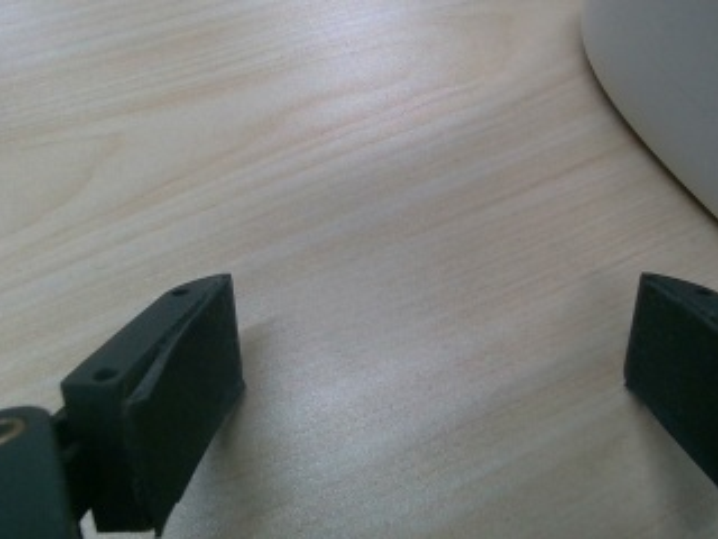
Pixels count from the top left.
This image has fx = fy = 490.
Work out how far the spot at <582, 407> is from the camera's viewpoint.
=> 10.2 cm.
distance from camera to the spot at <541, 376>?
=> 10.5 cm.
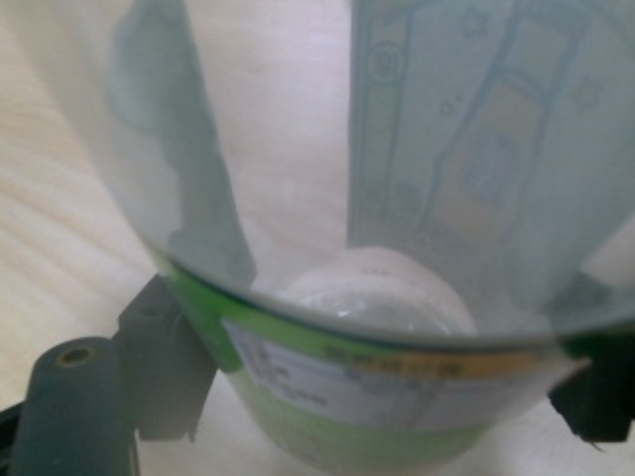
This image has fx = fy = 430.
Work out how far the spot at <66, 229> is from the camera's viewpoint.
=> 18.3 cm.
distance from camera to the spot at <203, 369>?
=> 8.1 cm.
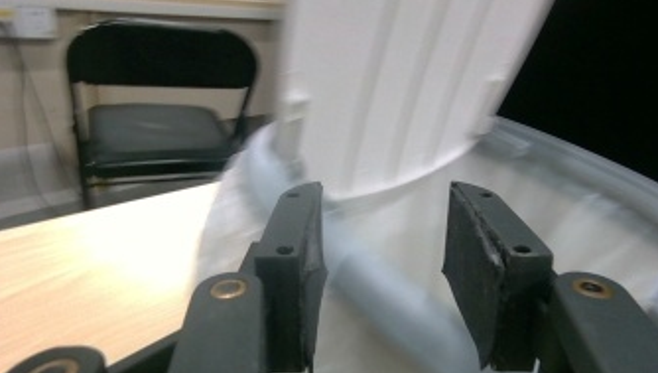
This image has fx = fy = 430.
Work out how far the spot at <172, 18> is from the camera's viewpoint.
=> 151.4 cm.
distance from camera to the spot at <131, 263>?
=> 45.8 cm.
